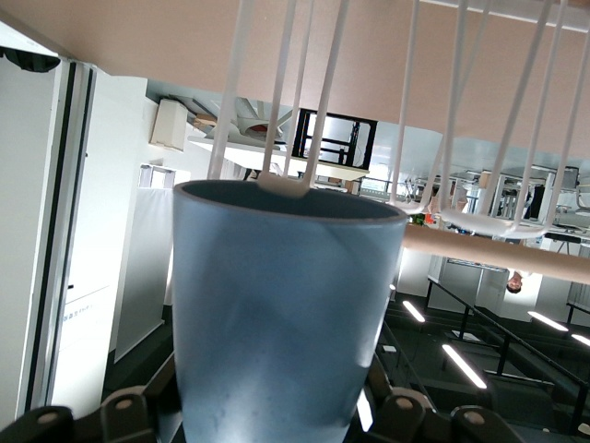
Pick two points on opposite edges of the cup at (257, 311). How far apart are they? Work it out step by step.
Physical size ≈ 6.6 cm
Edges: (173, 310), (384, 313)
Apparent size = √((384 − 173)² + (313 − 310)²) = 211 px
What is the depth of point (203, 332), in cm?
10.2
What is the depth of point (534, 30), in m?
0.23
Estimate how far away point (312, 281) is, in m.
0.09
